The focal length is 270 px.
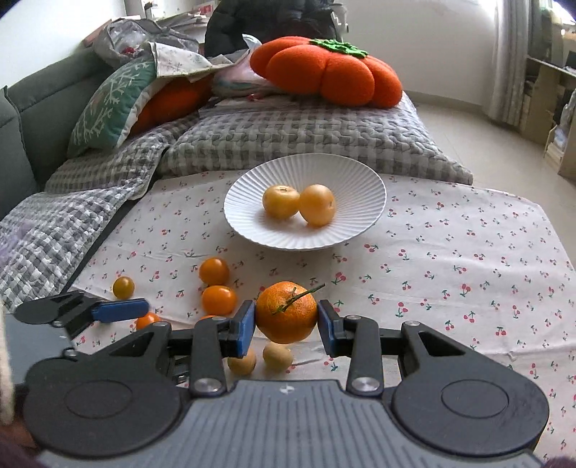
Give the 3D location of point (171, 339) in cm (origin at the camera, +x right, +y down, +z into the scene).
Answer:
(-4.1, 3.4, 8.5)

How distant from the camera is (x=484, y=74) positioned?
4.643ft

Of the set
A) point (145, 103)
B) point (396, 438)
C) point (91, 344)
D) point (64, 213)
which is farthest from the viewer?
point (145, 103)

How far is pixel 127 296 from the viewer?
300mm

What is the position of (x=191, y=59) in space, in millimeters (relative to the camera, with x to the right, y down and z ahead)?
(-258, -509, 573)

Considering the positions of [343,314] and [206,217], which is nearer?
[343,314]

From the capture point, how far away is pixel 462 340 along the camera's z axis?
0.706 feet

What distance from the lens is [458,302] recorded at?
0.807 feet

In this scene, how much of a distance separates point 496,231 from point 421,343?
0.362 meters

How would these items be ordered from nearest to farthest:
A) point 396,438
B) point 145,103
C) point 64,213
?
point 396,438
point 64,213
point 145,103

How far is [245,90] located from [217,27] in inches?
27.12

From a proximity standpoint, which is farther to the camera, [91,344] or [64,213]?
[64,213]

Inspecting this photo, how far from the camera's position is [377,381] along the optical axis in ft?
0.191

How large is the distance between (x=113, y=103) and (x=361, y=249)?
24.73 inches

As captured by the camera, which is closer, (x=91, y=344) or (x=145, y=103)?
(x=91, y=344)

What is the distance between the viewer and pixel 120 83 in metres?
0.483

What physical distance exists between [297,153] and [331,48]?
30.2cm

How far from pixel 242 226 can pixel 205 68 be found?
0.526 meters

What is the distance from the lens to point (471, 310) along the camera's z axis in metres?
0.236

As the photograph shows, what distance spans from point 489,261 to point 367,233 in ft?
0.576

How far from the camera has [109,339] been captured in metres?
0.261

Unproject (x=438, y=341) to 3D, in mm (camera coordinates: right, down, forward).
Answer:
(51, 32, 74)

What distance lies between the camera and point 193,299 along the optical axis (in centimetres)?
29.6
